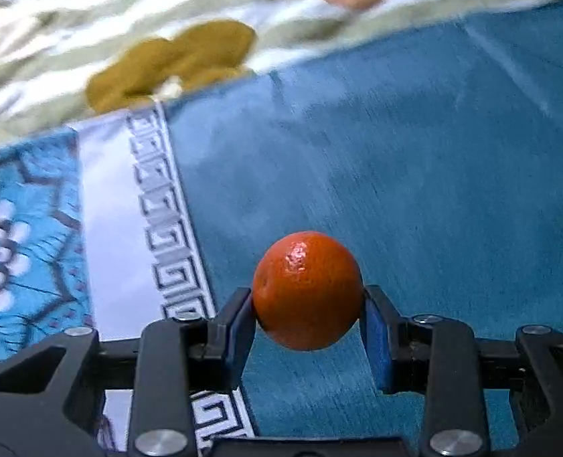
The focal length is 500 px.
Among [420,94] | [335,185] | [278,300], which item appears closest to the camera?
[278,300]

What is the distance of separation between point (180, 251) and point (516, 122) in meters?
0.21

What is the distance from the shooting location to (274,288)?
0.450ft

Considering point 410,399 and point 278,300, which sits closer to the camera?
point 278,300

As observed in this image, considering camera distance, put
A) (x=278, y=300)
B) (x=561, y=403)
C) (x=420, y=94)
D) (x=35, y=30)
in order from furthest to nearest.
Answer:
(x=35, y=30), (x=420, y=94), (x=278, y=300), (x=561, y=403)

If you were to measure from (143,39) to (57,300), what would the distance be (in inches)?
21.92

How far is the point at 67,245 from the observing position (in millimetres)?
268

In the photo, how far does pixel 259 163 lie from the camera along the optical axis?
28.7cm

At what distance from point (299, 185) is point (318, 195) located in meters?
0.01

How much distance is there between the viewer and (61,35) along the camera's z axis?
0.76 meters

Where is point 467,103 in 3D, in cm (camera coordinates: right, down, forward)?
(11.8, -7.8, 29.4)

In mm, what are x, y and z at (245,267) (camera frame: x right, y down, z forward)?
(-18, 19, 249)

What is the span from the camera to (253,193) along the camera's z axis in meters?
0.28

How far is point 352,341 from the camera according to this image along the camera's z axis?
0.722 ft

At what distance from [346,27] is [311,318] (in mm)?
634

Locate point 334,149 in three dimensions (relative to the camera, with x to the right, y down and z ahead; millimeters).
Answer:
(31, -46, 286)

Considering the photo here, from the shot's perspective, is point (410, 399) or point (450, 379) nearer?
point (450, 379)

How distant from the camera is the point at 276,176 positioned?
0.28m

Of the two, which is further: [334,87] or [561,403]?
[334,87]

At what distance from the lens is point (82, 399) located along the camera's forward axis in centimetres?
8.2

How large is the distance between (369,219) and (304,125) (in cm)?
7.9

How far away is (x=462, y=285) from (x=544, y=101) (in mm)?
152

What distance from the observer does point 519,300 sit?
0.22 metres
